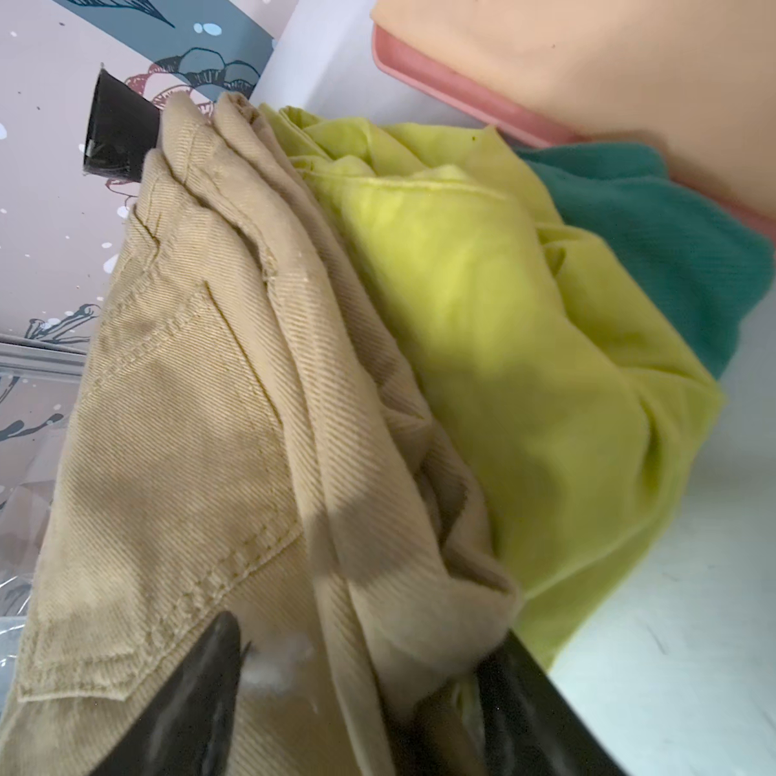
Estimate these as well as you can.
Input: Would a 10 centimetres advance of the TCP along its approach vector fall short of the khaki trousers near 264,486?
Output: Nope
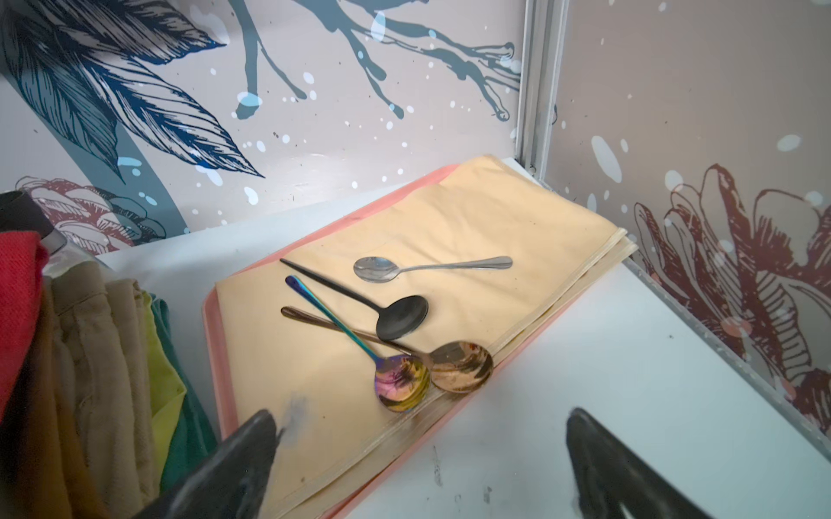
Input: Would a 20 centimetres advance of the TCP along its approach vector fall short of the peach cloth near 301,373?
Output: Nope
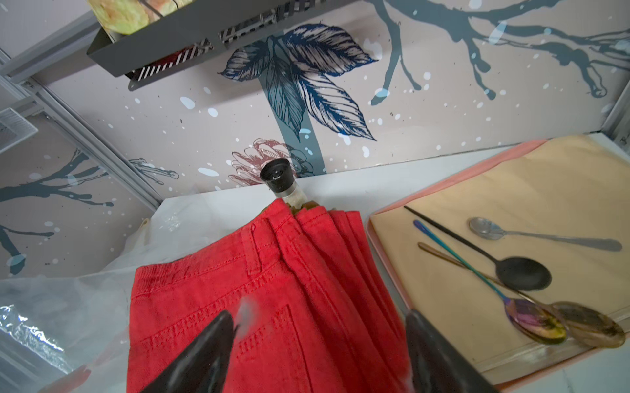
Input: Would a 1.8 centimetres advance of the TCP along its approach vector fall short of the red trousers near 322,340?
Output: Yep
